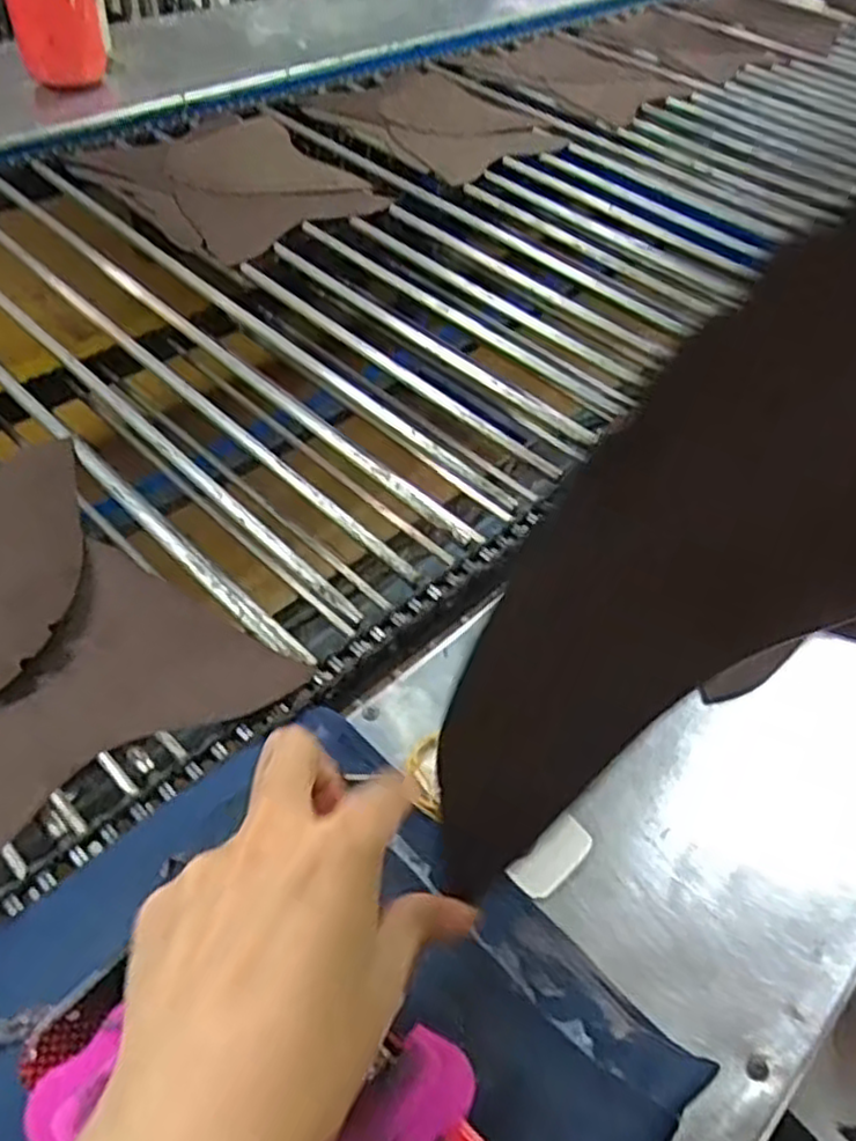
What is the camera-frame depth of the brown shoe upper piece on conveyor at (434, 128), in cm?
119.0
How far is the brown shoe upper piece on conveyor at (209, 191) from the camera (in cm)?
101.2
